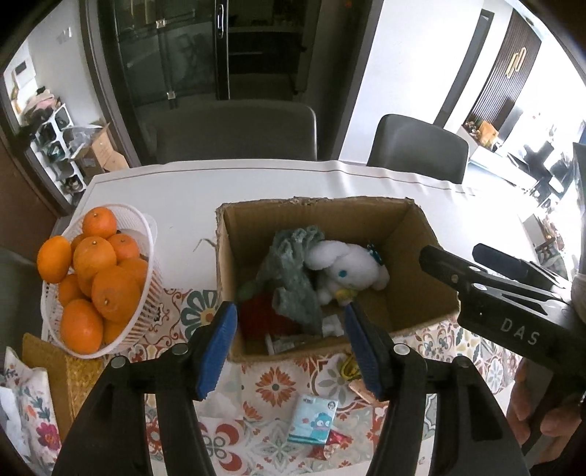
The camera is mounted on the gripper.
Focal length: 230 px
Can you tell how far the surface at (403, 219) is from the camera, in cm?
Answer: It's 27.0 cm away.
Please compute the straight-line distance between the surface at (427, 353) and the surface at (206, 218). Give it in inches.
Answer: About 17.9 in, straight-line.
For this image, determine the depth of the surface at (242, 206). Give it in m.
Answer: I'd say 0.214 m.
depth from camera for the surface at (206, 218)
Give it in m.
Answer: Roughly 0.382 m.
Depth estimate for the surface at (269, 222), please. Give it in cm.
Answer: It's roughly 24.1 cm from the lens.
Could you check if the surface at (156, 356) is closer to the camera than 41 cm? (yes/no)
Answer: Yes
